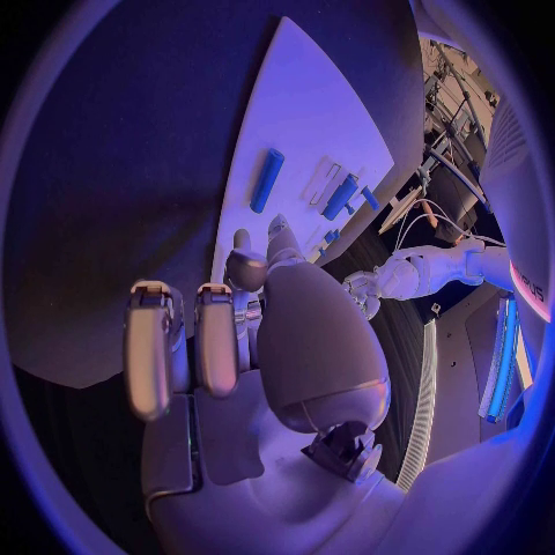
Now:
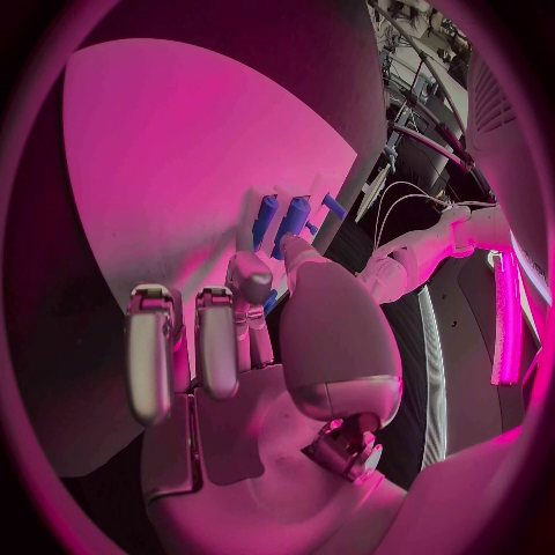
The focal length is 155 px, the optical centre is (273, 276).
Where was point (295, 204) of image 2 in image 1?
[349, 178]
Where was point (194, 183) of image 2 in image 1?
[303, 133]
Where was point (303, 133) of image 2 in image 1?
[363, 132]
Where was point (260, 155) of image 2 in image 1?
[337, 136]
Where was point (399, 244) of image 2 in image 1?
[417, 252]
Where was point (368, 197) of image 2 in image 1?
[395, 212]
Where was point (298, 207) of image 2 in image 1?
[351, 181]
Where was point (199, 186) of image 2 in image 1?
[304, 137]
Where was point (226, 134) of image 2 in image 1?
[327, 114]
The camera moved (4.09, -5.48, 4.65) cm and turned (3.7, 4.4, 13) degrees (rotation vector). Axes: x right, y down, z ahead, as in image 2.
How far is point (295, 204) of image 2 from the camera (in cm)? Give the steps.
Match in image 1: (349, 178)
Lens distortion: too large to triangulate
Depth ≈ 14.0 cm
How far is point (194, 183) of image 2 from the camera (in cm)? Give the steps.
Match in image 1: (303, 133)
Lens distortion: too large to triangulate
Depth ≈ 7.7 cm
